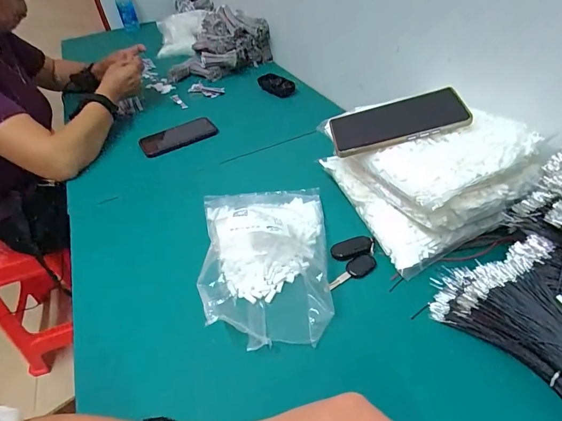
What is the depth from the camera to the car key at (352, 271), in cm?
47.2
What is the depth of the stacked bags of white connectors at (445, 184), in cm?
50.2
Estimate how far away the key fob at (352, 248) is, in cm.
49.0
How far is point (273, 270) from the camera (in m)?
0.426
